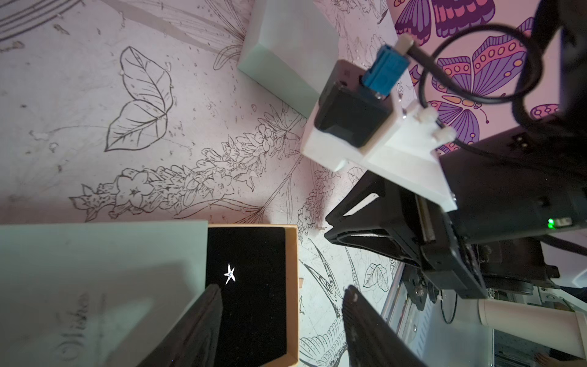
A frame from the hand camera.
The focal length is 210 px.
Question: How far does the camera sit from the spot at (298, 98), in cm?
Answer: 20.4 cm

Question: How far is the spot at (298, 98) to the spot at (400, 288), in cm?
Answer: 30.7 cm

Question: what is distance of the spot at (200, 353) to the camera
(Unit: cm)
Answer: 7.3 cm

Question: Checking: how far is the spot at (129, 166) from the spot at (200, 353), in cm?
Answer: 10.4 cm

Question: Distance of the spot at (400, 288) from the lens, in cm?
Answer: 31.7 cm

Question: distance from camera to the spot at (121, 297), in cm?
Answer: 8.7 cm

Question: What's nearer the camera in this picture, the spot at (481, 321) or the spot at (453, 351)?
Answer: the spot at (453, 351)

